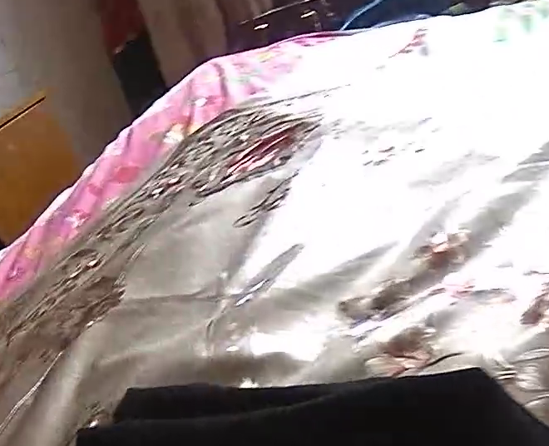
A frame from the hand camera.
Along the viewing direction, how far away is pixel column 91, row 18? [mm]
Maybe 2369 mm.

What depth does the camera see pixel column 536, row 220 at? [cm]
38.3 cm or so.

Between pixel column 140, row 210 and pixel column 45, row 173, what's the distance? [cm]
Around 84.8 cm, point to point.

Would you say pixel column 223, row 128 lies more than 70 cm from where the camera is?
Yes.

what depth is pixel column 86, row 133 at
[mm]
The camera is 2287 mm from pixel column 86, row 133.

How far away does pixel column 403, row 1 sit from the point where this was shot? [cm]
I'd say 165.5 cm.

